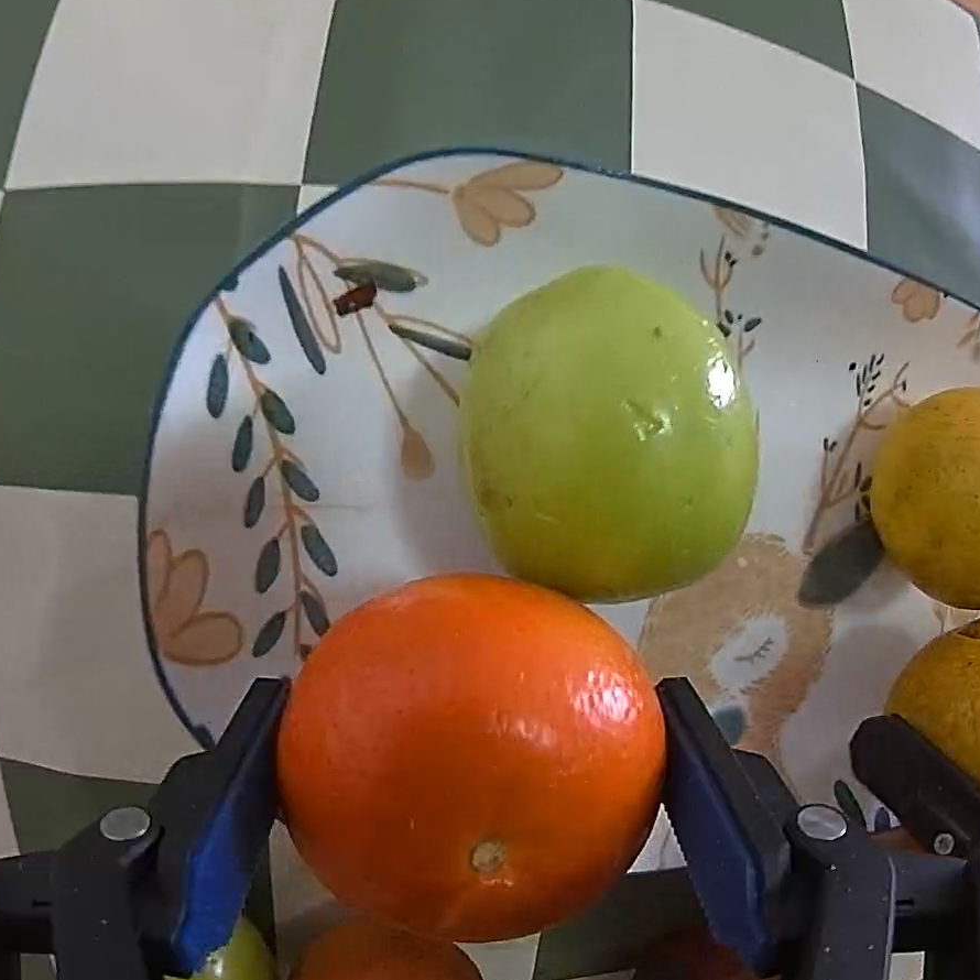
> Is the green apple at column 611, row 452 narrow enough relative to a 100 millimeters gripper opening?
Yes
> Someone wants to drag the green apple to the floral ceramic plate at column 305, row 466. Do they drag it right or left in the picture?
Left
